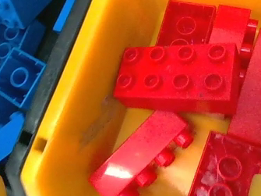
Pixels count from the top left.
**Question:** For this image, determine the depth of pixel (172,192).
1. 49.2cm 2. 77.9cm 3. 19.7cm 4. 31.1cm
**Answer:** 3.

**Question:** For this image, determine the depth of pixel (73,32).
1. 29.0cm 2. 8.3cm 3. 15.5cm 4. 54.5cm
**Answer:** 3.

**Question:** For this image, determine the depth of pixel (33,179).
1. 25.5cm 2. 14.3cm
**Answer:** 2.

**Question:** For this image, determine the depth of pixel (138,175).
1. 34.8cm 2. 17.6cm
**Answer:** 2.

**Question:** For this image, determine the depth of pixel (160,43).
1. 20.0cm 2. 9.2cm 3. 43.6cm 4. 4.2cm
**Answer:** 1.

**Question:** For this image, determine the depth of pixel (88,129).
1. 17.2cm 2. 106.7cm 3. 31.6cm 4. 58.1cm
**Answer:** 1.

